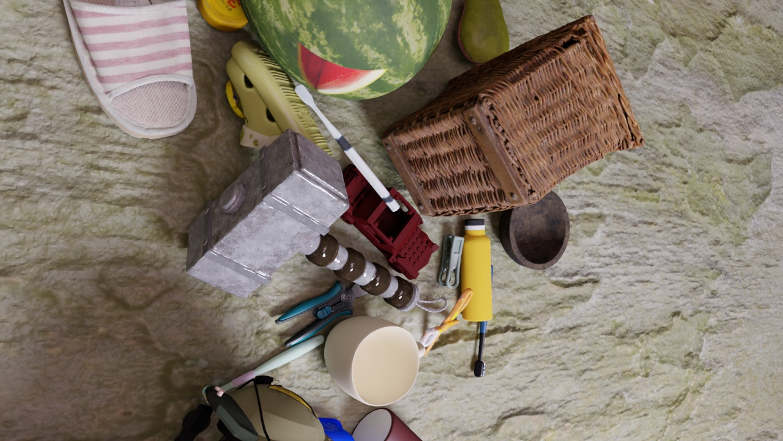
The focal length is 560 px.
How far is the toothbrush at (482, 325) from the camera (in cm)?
83.6
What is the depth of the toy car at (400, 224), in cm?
72.4
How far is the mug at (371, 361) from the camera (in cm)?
69.6
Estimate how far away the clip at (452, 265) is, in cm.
79.7
